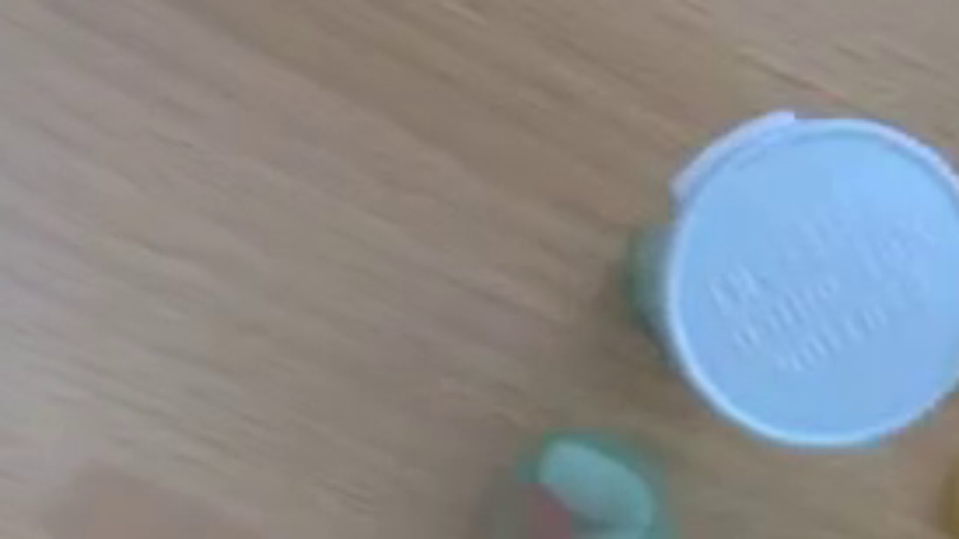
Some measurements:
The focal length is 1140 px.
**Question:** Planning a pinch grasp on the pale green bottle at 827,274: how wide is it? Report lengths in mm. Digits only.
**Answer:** 26

